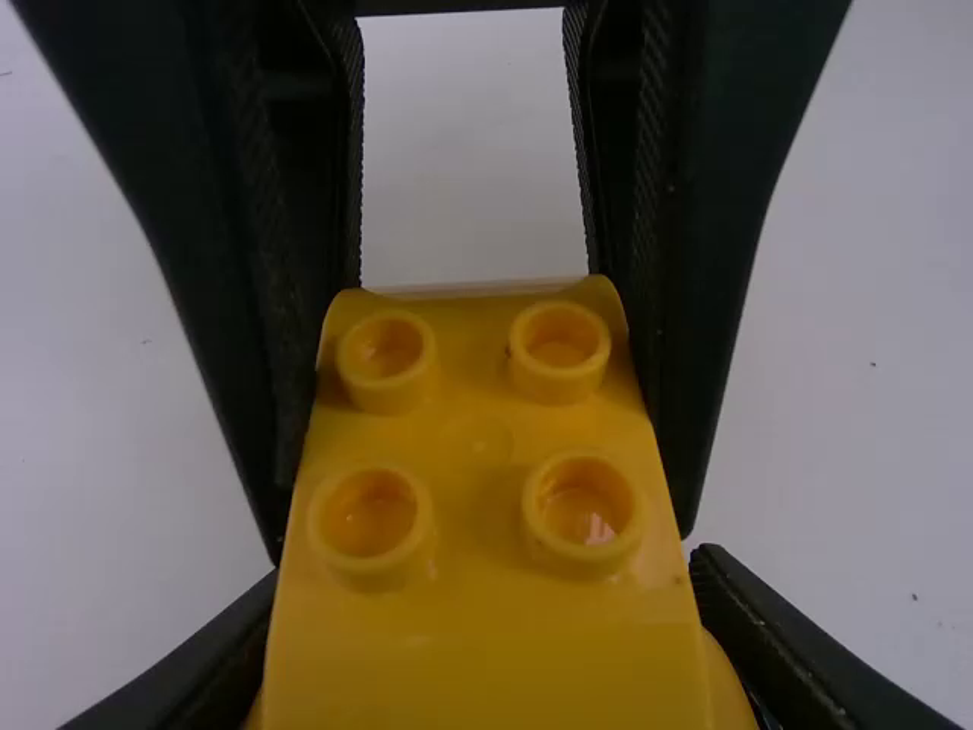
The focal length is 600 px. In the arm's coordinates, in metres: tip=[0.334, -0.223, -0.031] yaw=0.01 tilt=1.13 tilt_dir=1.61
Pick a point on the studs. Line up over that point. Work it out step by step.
Studs: pixel (558, 350)
Where the gripper would land: (502, 586)
Offset right in the image ~ 0.010 m
Offset up in the image ~ 0.006 m
Image right, in the arm's axes = (cos(yaw), sin(yaw)) = (cos(0.01), sin(0.01)) = (1.000, 0.010)
Image up, in the arm's axes = (-sin(yaw), cos(yaw)) = (-0.010, 1.000)
Move = offset right * image right + offset up * image up = 0.010 * (1.000, 0.010) + 0.006 * (-0.010, 1.000) = (0.010, 0.006) m
Goal = tip + move = (0.334, -0.223) + (0.010, 0.006) = (0.344, -0.217) m
Length of the move = sqrt(0.010**2 + 0.006**2) = 0.012 m
Lined up before moving (within 0.02 m)? 0.012 < 0.02, so yes
